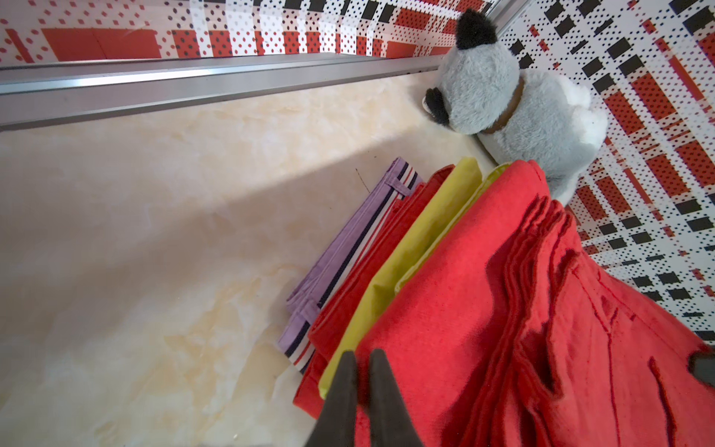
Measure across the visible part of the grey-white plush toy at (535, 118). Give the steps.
Real size ≈ 22.9 cm
Opposite edges: (444, 57), (594, 158)
Size in the image = √((594 − 444)² + (158 − 57)²) = 181 px
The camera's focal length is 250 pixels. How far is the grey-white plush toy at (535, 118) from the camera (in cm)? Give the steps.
Distance from the camera = focal length × real size / size in the image = 250 × 22.9 / 181 = 31.6 cm
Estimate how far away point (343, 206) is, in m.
0.242
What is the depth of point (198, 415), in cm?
14.6
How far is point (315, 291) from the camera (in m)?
0.187
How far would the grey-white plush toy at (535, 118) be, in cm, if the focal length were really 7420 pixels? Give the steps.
Distance from the camera = focal length × real size / size in the image = 7420 × 22.9 / 181 = 938.8 cm
